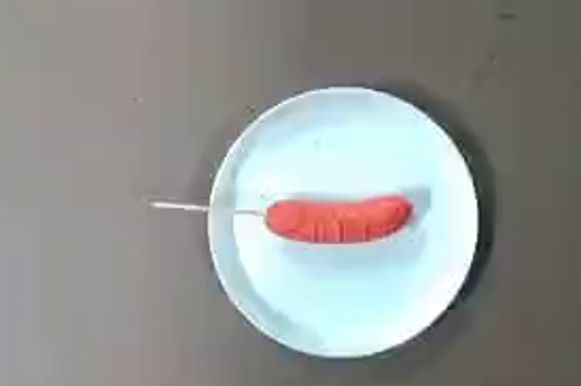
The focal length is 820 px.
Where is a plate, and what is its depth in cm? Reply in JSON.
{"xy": [336, 141], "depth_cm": 56.4}
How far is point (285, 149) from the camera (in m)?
0.566
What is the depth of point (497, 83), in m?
0.556
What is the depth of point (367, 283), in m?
0.581
